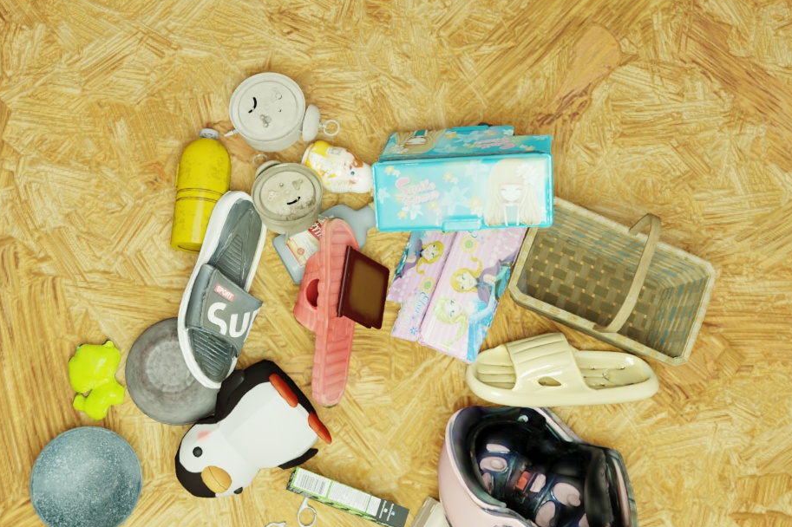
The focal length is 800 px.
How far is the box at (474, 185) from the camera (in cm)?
102.6
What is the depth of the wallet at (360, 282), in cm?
104.2
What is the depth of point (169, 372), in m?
0.997
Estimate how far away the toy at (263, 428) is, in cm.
100.8
